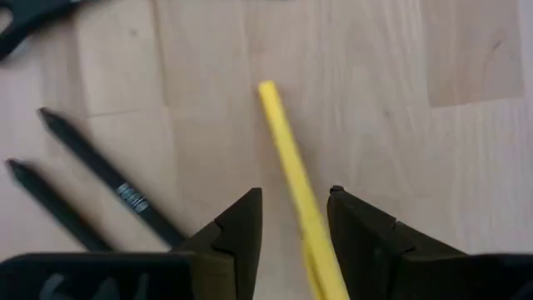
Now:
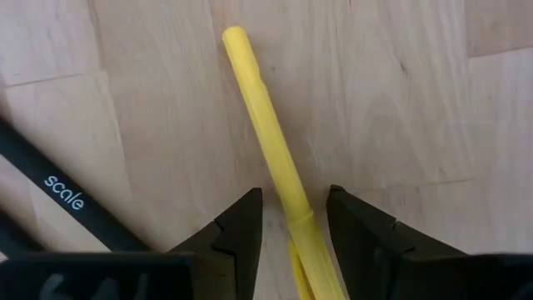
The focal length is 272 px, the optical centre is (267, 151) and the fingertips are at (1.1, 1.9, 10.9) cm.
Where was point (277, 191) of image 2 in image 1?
[294, 197]
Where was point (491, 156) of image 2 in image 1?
[450, 178]
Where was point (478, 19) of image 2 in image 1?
[436, 80]
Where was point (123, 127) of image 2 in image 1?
[177, 147]
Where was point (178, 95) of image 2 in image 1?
[221, 125]
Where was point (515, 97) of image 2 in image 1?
[464, 137]
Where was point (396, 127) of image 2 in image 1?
[381, 155]
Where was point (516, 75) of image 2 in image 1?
[466, 122]
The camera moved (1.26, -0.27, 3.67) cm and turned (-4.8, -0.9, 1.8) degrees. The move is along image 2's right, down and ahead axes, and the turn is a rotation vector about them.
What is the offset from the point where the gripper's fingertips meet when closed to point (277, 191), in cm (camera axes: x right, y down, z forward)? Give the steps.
In image 1: (294, 197)
Lens distortion: small
With the camera's turn undone = (294, 197) rotated by (4.8, 0.9, -1.8) degrees = (299, 173)
Parallax in x = 299 - 277 = 22 px
Pixels from centre = 299 - 267 = 32 px
Depth = (focal length * move right - pixels from centre * move ahead) / parallax = (272 * 1.26 - 32 * 3.67) / 22 = (342.72 - 117.44) / 22 = 225.28 / 22 = 10.2 cm
Right of the camera = (x - centre x) * depth / focal length = (277 - 267) * 10.2 / 272 = 0.4 cm
Down from the camera = (y - centre y) * depth / focal length = (191 - 151) * 10.2 / 272 = 1.5 cm
From the fingertips = (right, down, depth) - fingertips = (0.4, 1.5, 10.2) - (1.1, 1.9, 10.9) = (-0.7, -0.4, -0.7) cm
Would the fingertips close on that exact spot? yes
